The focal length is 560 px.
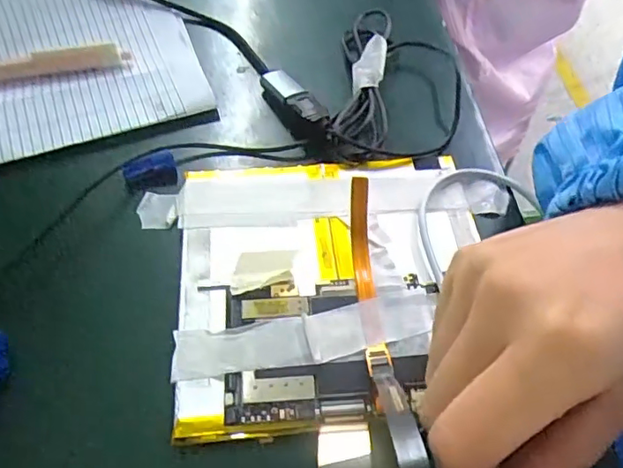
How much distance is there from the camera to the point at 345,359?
0.209 metres

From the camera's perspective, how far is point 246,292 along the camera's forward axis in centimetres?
22.5

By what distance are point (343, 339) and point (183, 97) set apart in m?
0.163

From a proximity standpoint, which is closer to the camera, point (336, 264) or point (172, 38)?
point (336, 264)

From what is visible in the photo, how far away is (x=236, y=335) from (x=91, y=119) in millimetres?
147

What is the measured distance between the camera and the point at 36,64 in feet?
1.005

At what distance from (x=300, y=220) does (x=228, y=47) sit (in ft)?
0.458

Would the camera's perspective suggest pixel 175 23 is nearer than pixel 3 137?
No

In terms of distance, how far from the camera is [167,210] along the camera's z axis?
0.258 metres

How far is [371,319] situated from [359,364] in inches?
0.76

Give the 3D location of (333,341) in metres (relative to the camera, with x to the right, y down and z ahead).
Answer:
(0.008, 0.041, 0.213)

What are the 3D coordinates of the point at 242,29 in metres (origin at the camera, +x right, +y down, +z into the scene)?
(-0.042, -0.124, 0.340)

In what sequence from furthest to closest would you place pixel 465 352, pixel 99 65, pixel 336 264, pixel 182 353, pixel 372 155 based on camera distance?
pixel 99 65
pixel 372 155
pixel 336 264
pixel 182 353
pixel 465 352

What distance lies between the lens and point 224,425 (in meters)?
0.197

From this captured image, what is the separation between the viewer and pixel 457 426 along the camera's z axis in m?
0.144

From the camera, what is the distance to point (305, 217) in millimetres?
253

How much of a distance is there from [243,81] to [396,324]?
0.550 ft

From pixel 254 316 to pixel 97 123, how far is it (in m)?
0.140

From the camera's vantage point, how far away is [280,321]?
0.217m

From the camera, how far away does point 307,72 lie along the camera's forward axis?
0.318m

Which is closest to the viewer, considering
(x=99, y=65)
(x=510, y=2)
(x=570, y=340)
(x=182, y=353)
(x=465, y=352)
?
(x=570, y=340)

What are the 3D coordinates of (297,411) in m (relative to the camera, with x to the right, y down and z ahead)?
(-0.005, 0.063, 0.199)
